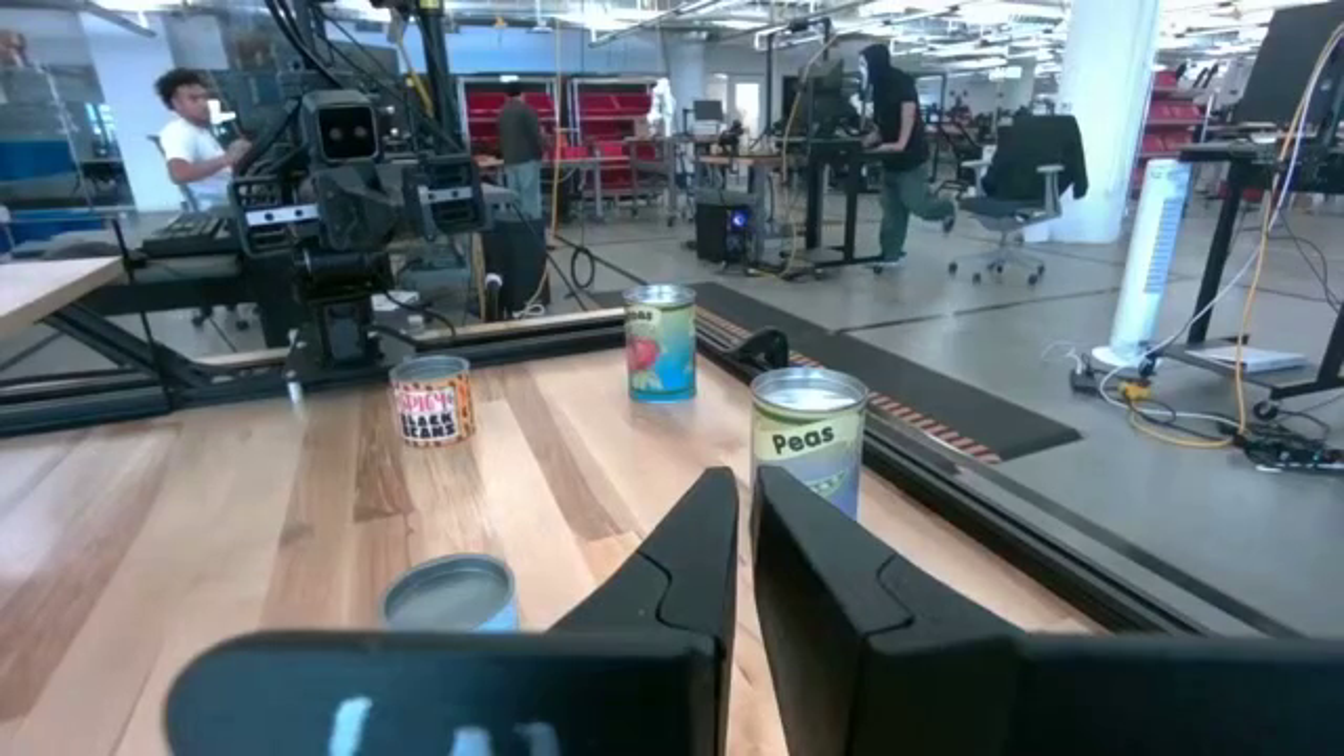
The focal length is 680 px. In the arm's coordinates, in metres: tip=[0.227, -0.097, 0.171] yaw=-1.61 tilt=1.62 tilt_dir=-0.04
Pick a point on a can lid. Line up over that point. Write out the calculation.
Can lid: pixel (805, 389)
Spot straight below the gripper: below the image
Gap right in the image: about 0.056 m
Gap up in the image: about 0.279 m
Image right, in the arm's axes = (cos(yaw), sin(yaw)) = (cos(-1.61), sin(-1.61)) = (-0.039, -0.999)
Image up, in the arm's axes = (-sin(yaw), cos(yaw)) = (0.999, -0.039)
Move = gap right * image right + gap up * image up = 0.056 * (-0.039, -0.999) + 0.279 * (0.999, -0.039) = (0.277, -0.067) m
Target = tip + move = (0.227, -0.097) + (0.277, -0.067) = (0.504, -0.164) m
Length of the move = sqrt(0.277^2 + (-0.067)^2) = 0.285 m
Lined up before the move (within 0.02 m)? 0.285 >= 0.02, so no
